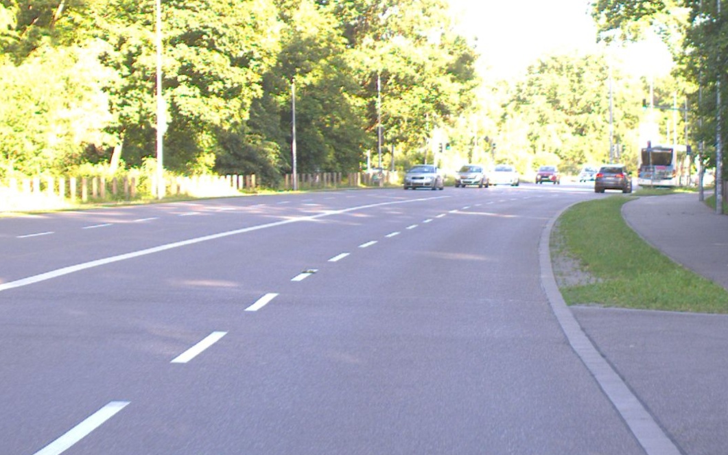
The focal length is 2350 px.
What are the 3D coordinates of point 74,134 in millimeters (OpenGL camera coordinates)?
(-9611, 3071, -77934)

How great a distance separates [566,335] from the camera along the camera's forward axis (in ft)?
67.1

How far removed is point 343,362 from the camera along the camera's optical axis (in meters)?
17.7

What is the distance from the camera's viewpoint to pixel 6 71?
231 feet

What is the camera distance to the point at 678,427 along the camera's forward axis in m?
13.6

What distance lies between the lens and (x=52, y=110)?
78.1 m

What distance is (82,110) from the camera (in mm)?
78379

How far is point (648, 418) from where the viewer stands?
46.1 feet

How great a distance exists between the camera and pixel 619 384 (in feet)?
53.2

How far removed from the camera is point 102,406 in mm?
14239
